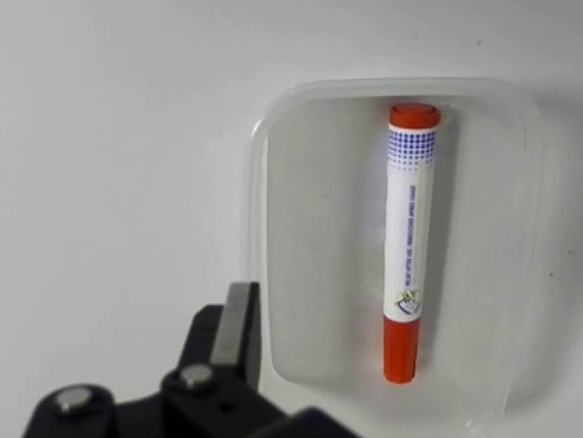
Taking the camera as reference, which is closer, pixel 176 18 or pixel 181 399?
pixel 181 399

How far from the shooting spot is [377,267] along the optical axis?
1.069ft

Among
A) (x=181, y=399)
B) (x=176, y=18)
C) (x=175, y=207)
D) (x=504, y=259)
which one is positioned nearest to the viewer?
(x=181, y=399)

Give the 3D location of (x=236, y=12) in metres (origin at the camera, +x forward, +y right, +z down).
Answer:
(0.273, -0.020, -0.077)

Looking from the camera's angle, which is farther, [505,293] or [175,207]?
[505,293]

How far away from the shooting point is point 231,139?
0.292 m

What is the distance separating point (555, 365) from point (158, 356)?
0.199 m

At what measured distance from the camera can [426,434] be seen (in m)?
0.367

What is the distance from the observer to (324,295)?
326 millimetres

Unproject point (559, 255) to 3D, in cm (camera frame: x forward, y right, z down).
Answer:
(33.8, 12.8, 1.8)

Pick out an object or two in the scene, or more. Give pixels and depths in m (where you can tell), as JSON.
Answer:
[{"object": "clear bowl", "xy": [318, 264]}, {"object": "marker", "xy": [410, 245], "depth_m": 0.320}]

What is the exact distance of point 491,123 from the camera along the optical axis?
30.7 centimetres

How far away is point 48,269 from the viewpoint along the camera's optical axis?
299 millimetres

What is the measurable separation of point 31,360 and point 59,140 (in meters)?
0.099

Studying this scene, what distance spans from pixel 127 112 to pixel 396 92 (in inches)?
4.22

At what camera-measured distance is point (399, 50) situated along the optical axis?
0.289m

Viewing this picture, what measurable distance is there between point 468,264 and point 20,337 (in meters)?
0.199

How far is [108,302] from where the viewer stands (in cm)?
30.9
